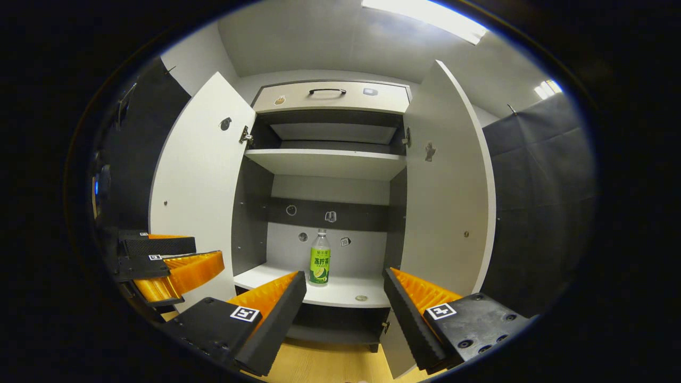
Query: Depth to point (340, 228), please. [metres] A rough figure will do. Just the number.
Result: 0.61
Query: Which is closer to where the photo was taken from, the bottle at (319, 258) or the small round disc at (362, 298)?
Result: small round disc
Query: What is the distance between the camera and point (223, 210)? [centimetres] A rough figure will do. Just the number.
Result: 35
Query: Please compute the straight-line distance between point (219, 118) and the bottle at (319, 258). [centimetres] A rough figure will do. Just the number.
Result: 51
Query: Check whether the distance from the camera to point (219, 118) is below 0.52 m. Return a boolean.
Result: true
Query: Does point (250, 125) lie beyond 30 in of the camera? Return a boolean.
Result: false
